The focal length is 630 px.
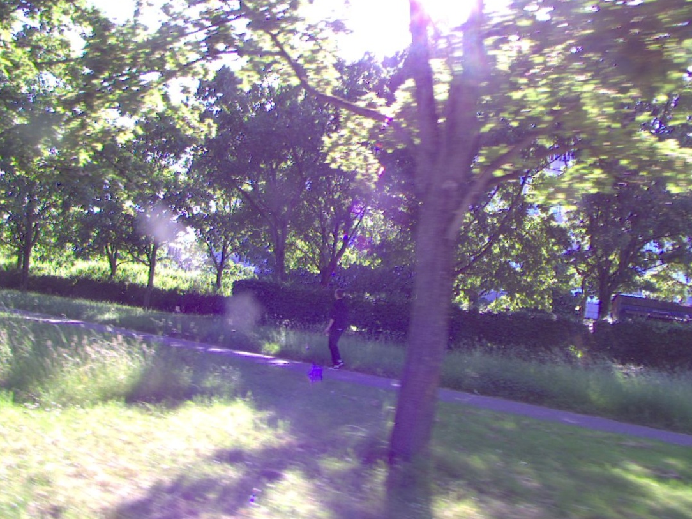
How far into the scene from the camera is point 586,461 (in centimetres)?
743

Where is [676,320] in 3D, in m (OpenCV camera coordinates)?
(13.34, 2.43, 26.01)

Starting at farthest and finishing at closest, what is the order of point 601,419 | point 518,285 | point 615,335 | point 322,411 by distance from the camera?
point 518,285 → point 615,335 → point 601,419 → point 322,411

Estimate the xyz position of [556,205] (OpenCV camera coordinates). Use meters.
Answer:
(2.44, -0.58, 7.55)

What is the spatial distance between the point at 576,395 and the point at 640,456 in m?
4.97

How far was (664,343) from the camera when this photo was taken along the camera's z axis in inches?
848

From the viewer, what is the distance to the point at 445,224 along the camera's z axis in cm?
583

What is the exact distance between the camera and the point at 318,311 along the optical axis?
80.1ft

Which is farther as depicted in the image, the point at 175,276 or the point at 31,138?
the point at 175,276

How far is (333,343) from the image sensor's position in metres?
14.6

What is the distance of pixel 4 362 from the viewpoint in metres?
7.35

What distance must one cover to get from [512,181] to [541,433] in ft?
14.4

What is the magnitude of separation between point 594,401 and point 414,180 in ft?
28.1

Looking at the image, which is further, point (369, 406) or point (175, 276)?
point (175, 276)

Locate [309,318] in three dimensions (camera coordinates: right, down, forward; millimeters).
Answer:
(-1449, 2232, 24473)

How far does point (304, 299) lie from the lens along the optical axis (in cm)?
2459

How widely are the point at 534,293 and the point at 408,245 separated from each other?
8.23 metres

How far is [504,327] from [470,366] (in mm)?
7434

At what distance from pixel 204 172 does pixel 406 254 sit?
13.6 metres

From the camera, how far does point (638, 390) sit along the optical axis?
1309 cm

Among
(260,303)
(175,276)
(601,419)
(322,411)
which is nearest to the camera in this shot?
(322,411)

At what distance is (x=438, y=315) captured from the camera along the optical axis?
228 inches

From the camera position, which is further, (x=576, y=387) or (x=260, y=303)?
(x=260, y=303)
